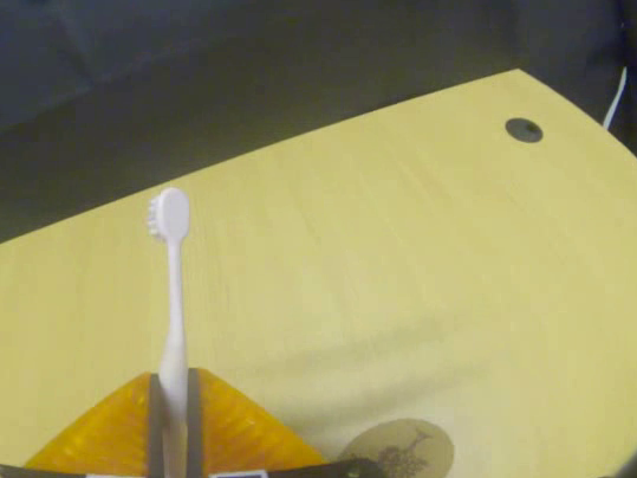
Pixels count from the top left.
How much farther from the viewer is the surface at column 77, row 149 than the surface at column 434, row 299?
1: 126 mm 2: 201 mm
1: 126 mm
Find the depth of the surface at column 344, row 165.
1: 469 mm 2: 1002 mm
1: 469 mm
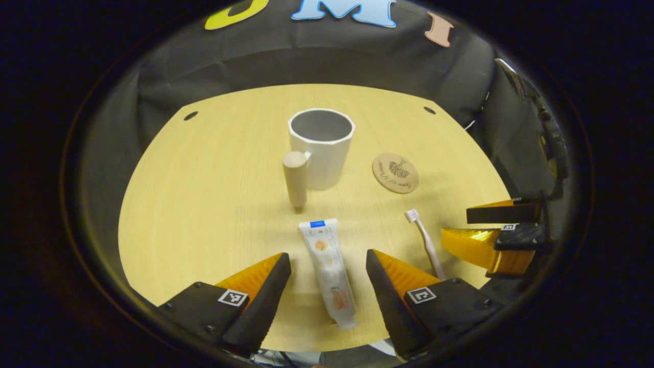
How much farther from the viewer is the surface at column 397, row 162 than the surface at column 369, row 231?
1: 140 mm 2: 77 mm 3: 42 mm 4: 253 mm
2: 77 mm
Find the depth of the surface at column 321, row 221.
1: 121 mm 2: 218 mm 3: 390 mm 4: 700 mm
2: 218 mm
